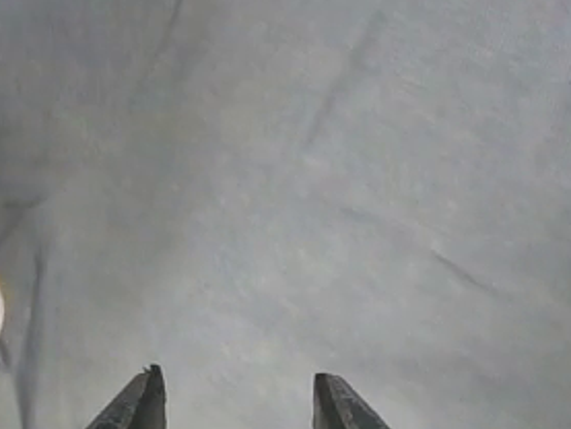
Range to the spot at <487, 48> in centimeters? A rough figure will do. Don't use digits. twenty-five centimetres
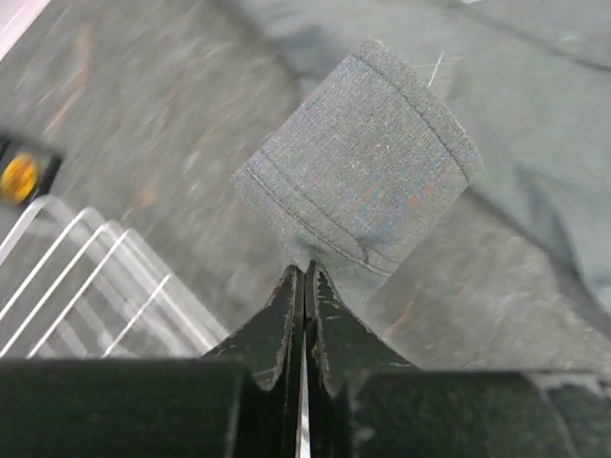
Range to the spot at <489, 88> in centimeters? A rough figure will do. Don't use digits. forty centimetres
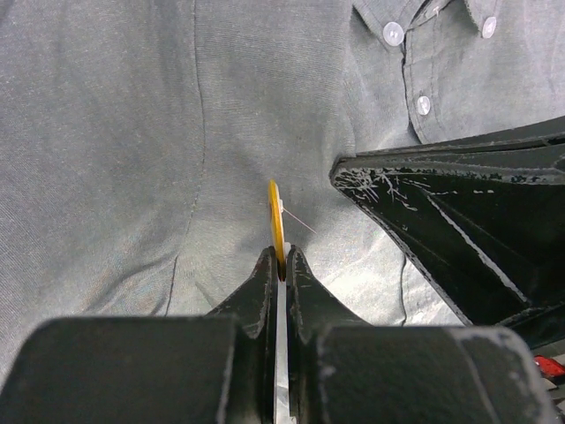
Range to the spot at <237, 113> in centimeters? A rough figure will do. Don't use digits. seventeen centimetres
